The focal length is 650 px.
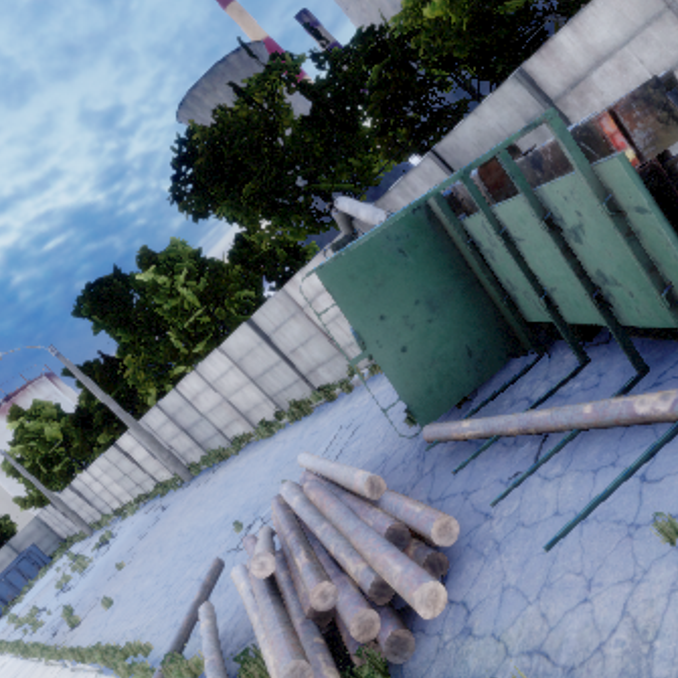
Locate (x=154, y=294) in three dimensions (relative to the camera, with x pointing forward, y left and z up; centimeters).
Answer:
(2952, 774, 220)

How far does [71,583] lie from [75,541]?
70.9 feet

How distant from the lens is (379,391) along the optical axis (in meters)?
17.7

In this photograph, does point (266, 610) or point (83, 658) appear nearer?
point (266, 610)

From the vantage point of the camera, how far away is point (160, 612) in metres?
18.2

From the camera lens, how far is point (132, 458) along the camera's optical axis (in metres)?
40.8

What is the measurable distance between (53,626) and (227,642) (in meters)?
21.3

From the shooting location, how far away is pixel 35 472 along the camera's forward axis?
55.0 meters

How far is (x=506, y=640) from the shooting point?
21.2 ft

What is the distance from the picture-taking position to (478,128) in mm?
12873

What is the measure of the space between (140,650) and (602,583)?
12.8 m

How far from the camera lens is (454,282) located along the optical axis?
37.0 ft

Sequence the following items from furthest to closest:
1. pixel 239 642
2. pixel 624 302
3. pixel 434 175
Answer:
pixel 434 175 > pixel 239 642 > pixel 624 302

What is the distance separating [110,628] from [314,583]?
15359 millimetres

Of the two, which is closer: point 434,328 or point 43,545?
point 434,328

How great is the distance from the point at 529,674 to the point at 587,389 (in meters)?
3.87

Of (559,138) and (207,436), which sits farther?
(207,436)

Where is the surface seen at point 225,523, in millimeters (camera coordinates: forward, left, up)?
(20249, 3041, -5036)

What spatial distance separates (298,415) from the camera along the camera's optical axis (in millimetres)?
23547

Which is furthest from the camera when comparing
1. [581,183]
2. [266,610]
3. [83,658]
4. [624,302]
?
[83,658]

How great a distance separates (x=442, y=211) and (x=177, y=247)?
70.8 feet

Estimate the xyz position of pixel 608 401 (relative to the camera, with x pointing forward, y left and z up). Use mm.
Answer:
(7114, -3048, -680)

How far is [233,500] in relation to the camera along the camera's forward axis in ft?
71.5
